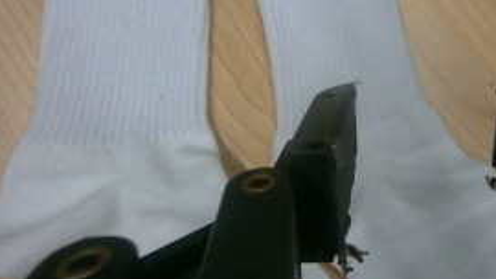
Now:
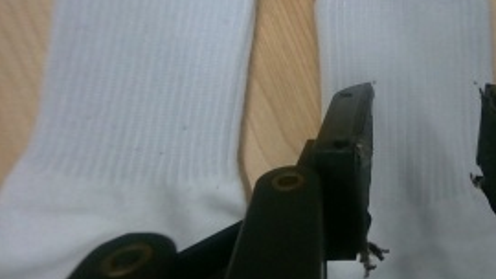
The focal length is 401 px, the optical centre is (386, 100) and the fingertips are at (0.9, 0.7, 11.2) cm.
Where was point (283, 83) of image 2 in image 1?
[239, 55]
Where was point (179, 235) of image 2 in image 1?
[162, 178]
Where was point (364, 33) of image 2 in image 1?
[298, 9]
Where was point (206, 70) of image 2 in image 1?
[174, 51]
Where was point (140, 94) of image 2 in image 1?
[121, 75]
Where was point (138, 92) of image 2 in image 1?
[119, 74]
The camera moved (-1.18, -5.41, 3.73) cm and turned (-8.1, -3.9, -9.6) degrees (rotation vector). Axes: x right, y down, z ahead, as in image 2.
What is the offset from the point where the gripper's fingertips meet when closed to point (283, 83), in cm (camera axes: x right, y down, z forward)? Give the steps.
In image 1: (239, 55)
Lens distortion: small
Corrected for the turn = (239, 55) rotated by (8.1, 3.9, 9.6) degrees = (280, -24)
Parallax in y = -24 - 83 = -107 px
Pixels from centre = -24 - 100 = -124 px
Depth = (focal length × move down - pixels from centre × move ahead) / parallax = (401 × (-5.41) - (-124) × 3.73) / (-107) = (-2169.41 - (-462.52)) / (-107) = -1706.89 / (-107) = 16.0 cm
Right of the camera = (x - centre x) × depth / focal length = (283 - 386) × 16.0 / 401 = -4.1 cm
Down from the camera = (y - centre y) × depth / focal length = (83 - 100) × 16.0 / 401 = -0.7 cm
From the fingertips = (right, down, depth) - fingertips = (-4.1, -0.7, 16.0) - (0.9, 0.7, 11.2) = (-5.0, -1.4, 4.8) cm
Between the fingers? no
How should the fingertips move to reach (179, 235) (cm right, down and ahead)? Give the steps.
In image 1: (162, 178)
Lens distortion: small
Corrected for the turn = (162, 178) rotated by (8.1, 3.9, 9.6) degrees = (194, 85)
Parallax in y = 85 - 235 = -150 px
Pixels from centre = 85 - 100 = -15 px
Depth = (focal length × move down - pixels from centre × move ahead) / parallax = (401 × (-5.41) - (-15) × 3.73) / (-150) = (-2169.41 - (-55.95)) / (-150) = -2113.46 / (-150) = 14.1 cm
Right of the camera = (x - centre x) × depth / focal length = (179 - 386) × 14.1 / 401 = -7.3 cm
Down from the camera = (y - centre y) × depth / focal length = (235 - 100) × 14.1 / 401 = 4.7 cm
From the fingertips = (right, down, depth) - fingertips = (-7.3, 4.7, 14.1) - (0.9, 0.7, 11.2) = (-8.2, 4.0, 2.9) cm
Between the fingers? no
